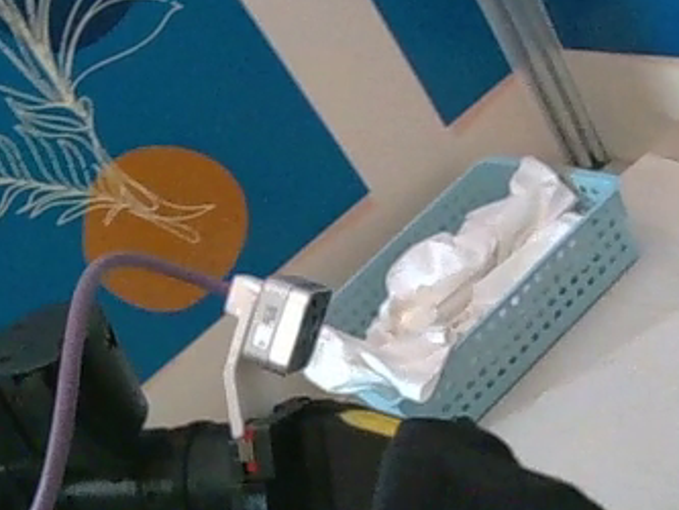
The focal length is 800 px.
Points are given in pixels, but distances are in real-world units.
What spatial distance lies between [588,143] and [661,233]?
202 millimetres

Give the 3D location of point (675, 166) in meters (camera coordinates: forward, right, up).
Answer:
(0.816, 0.342, 0.090)

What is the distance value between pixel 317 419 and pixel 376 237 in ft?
1.70

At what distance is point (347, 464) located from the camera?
0.35 metres

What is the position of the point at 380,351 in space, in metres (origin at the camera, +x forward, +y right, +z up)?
(0.673, 0.035, -0.082)

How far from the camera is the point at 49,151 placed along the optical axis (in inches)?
28.73

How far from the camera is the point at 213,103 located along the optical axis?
2.539ft

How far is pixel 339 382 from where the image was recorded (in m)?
0.67

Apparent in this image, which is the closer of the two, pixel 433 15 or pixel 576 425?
pixel 576 425

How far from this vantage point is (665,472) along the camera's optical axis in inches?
21.54

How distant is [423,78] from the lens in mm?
850

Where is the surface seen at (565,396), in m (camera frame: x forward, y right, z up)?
(0.657, 0.190, -0.119)

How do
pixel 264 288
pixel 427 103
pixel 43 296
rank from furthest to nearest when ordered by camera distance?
pixel 427 103
pixel 43 296
pixel 264 288

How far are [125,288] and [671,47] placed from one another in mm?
548

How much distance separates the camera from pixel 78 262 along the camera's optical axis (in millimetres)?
762

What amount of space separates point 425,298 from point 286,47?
274 millimetres

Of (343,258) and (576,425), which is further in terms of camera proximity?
(343,258)

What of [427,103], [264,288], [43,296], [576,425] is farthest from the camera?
[427,103]

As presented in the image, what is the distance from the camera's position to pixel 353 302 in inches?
32.06

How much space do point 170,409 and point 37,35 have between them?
37.6 centimetres

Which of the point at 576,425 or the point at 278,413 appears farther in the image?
the point at 576,425

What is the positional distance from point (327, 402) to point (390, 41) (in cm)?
52.8

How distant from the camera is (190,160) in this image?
0.78m
